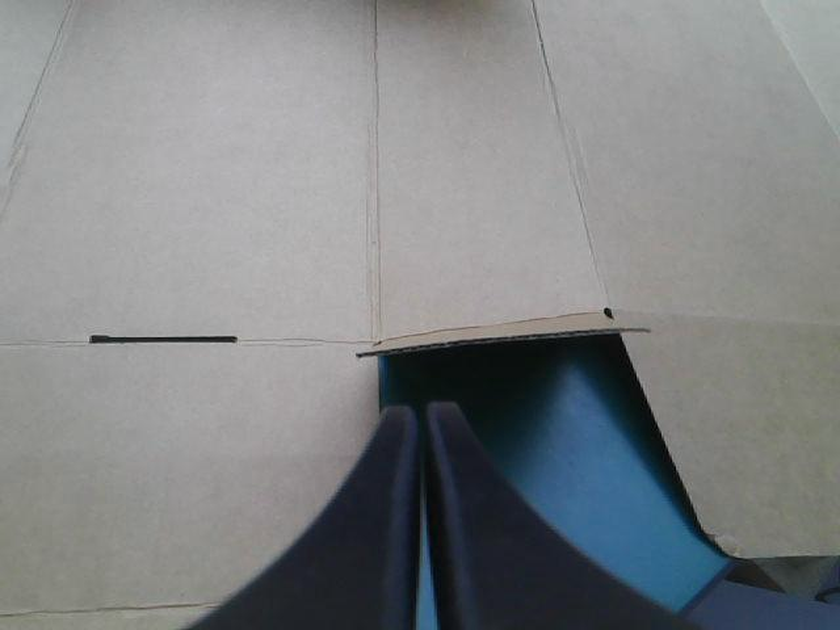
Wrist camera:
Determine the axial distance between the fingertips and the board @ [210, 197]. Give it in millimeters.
209mm
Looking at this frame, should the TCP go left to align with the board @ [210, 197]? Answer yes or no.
yes
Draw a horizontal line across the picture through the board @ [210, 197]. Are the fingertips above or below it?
below
